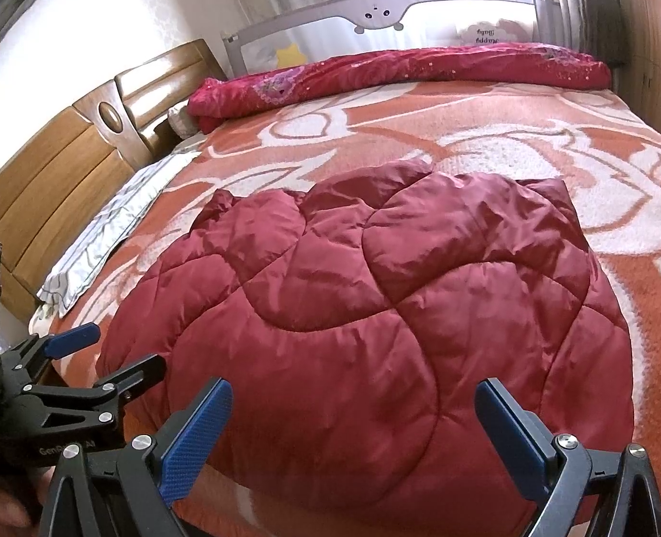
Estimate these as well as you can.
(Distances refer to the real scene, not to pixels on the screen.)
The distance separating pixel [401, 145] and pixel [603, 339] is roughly 50.8 cm.
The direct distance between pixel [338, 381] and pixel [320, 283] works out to 7.0 cm.
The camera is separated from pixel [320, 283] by 20.0 cm.
